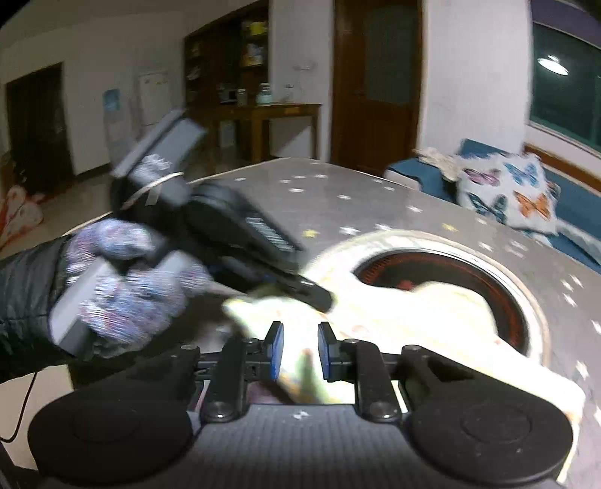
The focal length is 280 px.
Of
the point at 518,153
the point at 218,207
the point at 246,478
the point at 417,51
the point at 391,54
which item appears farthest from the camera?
the point at 391,54

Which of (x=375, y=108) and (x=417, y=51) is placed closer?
(x=417, y=51)

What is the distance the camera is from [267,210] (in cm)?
47.4

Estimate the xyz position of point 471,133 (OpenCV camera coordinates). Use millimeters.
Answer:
(1204, -897, 1551)

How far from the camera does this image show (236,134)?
402.3cm

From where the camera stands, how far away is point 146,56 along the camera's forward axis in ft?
10.260

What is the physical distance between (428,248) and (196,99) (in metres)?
4.902

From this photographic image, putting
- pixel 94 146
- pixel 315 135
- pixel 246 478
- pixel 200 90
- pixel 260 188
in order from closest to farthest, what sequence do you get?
pixel 246 478 < pixel 260 188 < pixel 315 135 < pixel 94 146 < pixel 200 90

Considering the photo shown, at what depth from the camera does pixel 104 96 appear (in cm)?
297.0

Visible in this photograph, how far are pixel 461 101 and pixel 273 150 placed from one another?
217.3 centimetres

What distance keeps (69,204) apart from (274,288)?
389.7 centimetres

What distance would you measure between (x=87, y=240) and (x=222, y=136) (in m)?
4.599

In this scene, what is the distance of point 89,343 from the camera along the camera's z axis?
12.9 cm

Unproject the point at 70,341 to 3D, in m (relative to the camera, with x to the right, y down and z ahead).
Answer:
(-0.137, 0.048, 0.117)

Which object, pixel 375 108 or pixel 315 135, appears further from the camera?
pixel 315 135

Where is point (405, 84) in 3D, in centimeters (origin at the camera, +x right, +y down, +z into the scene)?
(85.8, -144.7, 184.9)

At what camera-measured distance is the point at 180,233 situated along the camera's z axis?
0.170 m

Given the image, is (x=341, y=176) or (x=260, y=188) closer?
(x=260, y=188)

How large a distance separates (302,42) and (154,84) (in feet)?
8.829

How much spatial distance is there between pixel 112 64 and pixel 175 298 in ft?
16.321

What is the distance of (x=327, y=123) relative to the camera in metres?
2.428

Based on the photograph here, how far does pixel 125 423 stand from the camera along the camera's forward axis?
0.141 feet

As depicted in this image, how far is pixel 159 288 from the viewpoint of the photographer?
0.150 m
